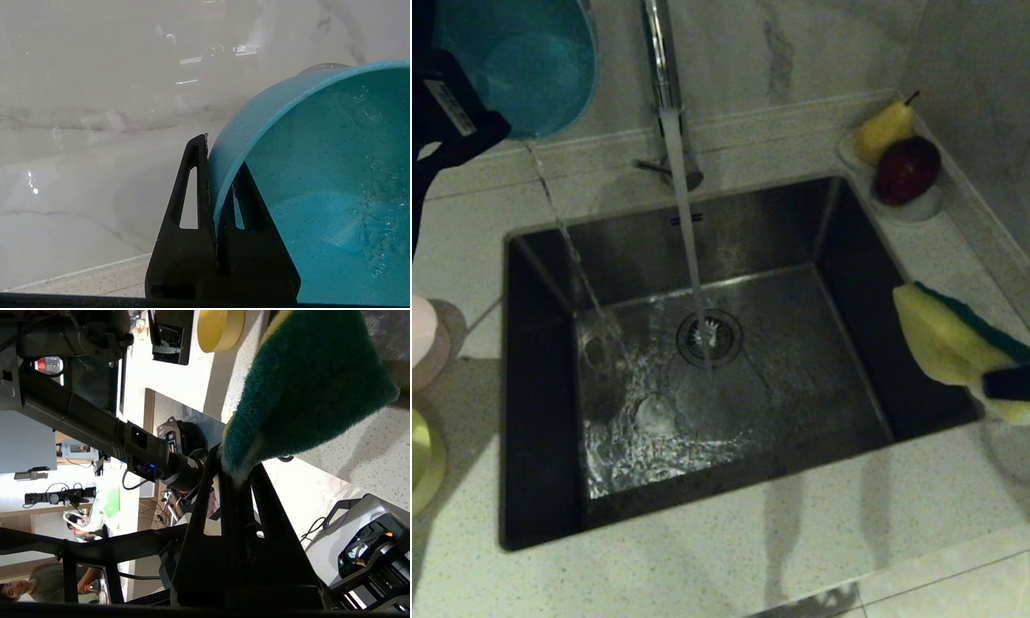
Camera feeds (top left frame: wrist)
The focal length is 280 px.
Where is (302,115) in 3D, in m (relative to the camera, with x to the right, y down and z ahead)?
(0.049, -0.020, 0.146)

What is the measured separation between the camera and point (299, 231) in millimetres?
169

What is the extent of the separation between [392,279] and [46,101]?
316 millimetres

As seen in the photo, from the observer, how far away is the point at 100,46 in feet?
0.899

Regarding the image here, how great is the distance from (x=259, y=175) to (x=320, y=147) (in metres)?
0.036

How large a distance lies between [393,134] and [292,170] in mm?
52

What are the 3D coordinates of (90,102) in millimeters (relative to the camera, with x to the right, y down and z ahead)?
(-124, -56, 295)

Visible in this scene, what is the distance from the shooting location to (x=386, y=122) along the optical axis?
0.477 ft

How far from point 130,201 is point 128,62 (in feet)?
0.504

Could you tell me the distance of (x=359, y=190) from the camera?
0.548 ft

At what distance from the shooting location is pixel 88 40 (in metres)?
0.267

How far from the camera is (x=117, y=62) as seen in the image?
0.288m

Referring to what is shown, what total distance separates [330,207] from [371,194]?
0.075 ft

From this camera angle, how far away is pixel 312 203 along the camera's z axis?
169 millimetres

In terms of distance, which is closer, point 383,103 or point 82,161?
point 383,103

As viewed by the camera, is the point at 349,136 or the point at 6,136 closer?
the point at 349,136

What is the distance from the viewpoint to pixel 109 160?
311 millimetres

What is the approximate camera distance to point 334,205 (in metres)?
0.169

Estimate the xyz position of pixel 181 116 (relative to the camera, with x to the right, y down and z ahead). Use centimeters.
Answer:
(-2.6, -4.3, 31.8)

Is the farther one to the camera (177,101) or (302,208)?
(177,101)

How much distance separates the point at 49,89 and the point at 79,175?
0.314 ft
